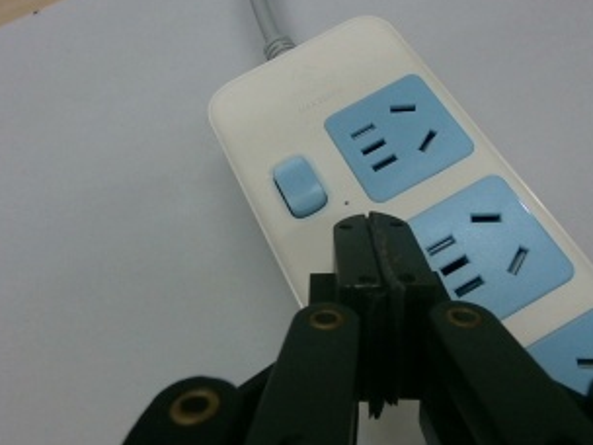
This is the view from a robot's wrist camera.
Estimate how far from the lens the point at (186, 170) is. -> 174 mm.
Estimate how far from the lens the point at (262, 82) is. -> 144 mm.
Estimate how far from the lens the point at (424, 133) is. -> 123 mm.
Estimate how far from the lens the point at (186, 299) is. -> 153 mm.
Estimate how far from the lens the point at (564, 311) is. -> 97 mm.
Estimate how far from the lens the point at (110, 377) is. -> 148 mm.
